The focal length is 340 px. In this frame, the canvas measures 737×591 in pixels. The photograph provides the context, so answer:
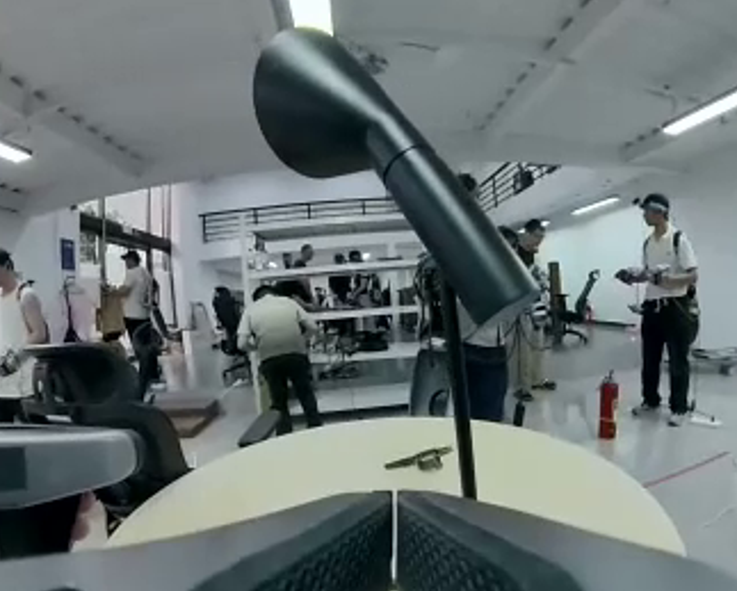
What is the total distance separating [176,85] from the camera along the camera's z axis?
233.0 cm

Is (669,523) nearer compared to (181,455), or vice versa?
(669,523)

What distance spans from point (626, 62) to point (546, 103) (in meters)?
0.88

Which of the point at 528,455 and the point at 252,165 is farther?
the point at 252,165

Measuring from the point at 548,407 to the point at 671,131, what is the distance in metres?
2.79

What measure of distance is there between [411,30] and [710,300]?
461.4 centimetres

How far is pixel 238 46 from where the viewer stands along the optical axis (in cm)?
204.3

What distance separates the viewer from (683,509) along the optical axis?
45.80 inches

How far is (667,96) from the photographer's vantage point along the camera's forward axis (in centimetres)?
243.6

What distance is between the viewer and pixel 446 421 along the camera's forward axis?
101.1 cm

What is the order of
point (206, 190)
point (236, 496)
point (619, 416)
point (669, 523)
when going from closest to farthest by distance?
point (669, 523)
point (236, 496)
point (619, 416)
point (206, 190)

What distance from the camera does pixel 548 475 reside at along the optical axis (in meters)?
0.62

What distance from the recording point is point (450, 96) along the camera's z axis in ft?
9.49

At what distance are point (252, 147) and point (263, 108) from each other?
376.4cm

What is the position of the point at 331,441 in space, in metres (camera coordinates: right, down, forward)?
(-0.107, 0.412, 0.929)

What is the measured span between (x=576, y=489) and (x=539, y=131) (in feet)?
13.22

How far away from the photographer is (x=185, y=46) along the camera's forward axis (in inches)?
76.21

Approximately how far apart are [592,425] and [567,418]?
23.3cm

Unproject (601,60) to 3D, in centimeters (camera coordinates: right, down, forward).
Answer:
(180.3, -191.8, 213.7)

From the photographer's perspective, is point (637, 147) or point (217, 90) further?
point (637, 147)

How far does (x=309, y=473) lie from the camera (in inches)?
29.57

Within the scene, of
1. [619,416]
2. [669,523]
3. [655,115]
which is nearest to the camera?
[669,523]

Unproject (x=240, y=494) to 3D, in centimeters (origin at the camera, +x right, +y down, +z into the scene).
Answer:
(-28.4, 42.5, 66.5)
